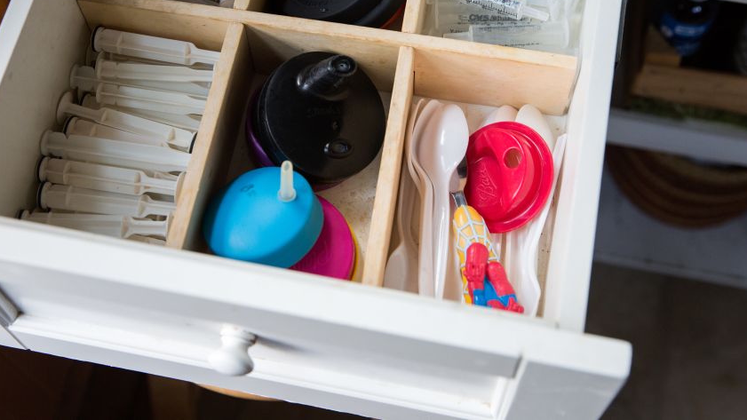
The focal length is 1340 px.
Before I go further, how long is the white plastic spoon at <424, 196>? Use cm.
close to 12.1 centimeters
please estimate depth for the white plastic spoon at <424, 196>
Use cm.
Roughly 87.1 centimeters.
